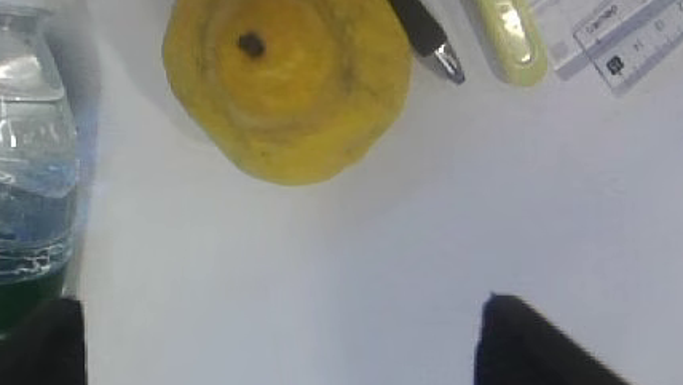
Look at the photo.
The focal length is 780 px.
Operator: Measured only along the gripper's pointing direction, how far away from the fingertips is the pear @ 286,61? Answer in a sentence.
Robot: The approach depth from the fingertips to the pear @ 286,61 is about 77 millimeters.
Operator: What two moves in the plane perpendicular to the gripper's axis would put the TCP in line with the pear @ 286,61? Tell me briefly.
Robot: Go 2 millimeters to the right and 26 millimeters up.
